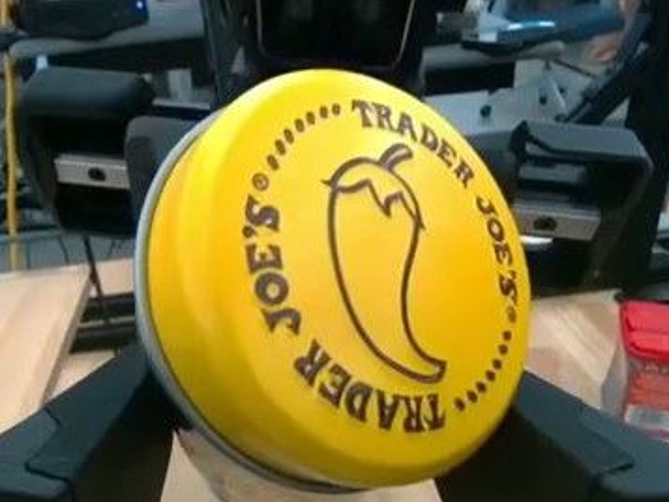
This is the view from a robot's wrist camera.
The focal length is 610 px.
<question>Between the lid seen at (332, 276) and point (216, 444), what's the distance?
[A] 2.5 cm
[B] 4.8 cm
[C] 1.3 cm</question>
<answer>A</answer>
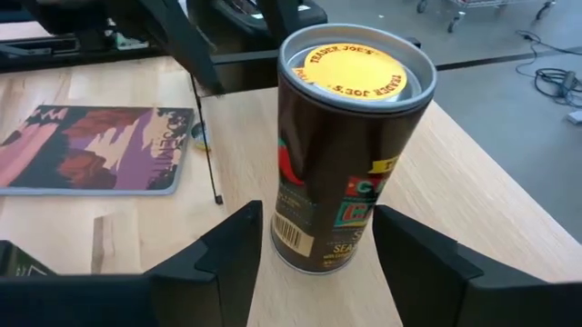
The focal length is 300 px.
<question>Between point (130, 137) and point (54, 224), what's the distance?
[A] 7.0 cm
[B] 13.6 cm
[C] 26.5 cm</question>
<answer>B</answer>
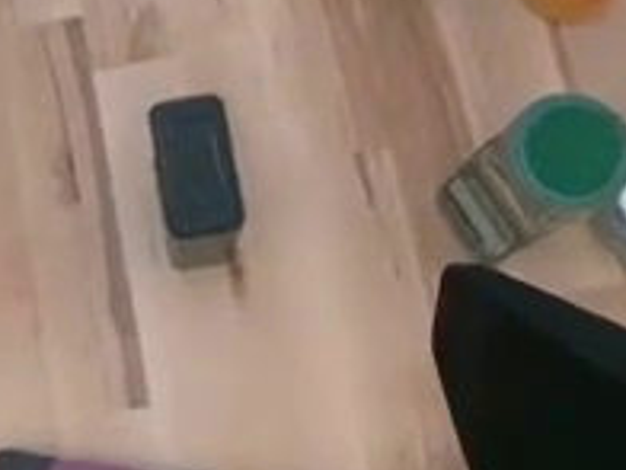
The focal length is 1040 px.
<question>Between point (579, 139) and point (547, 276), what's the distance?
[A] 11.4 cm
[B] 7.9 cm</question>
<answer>A</answer>
